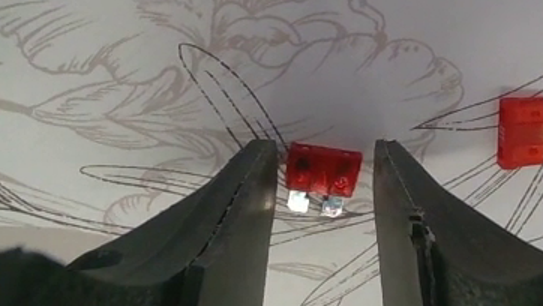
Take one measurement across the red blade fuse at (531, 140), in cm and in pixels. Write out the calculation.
Physical size ≈ 1.8 cm
Endpoints: (531, 98), (531, 165)
Size in pixels = 165 - 98 = 67 px
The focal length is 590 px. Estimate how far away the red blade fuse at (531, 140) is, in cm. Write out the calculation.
Distance from the camera = focal length · physical size / size in pixels = 590 · 1.8 / 67 = 15.9 cm
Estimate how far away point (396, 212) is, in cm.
9.9
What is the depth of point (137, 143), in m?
0.15
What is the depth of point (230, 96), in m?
0.15
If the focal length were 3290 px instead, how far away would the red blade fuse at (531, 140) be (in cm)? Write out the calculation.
Distance from the camera = focal length · physical size / size in pixels = 3290 · 1.8 / 67 = 88.4 cm
